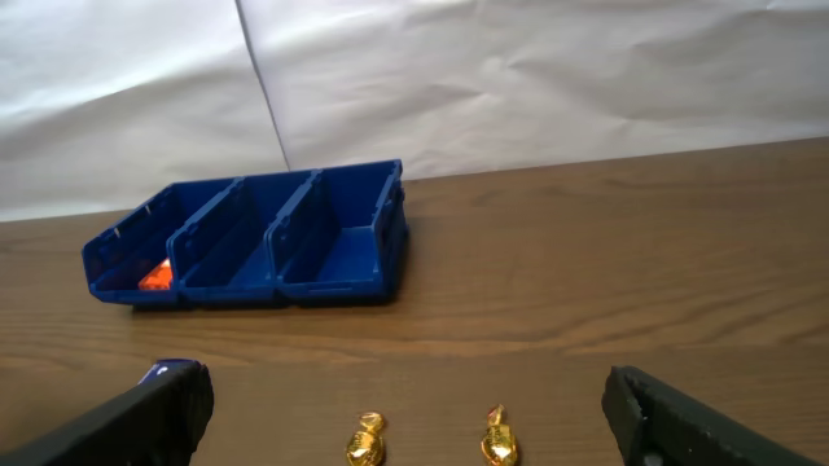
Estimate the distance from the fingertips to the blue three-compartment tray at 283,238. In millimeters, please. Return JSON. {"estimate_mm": 308}
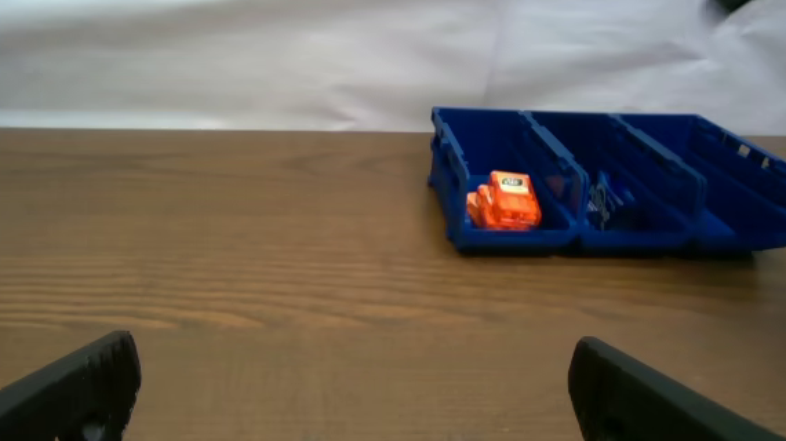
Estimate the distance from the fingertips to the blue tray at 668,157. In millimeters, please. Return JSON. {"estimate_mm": 418}
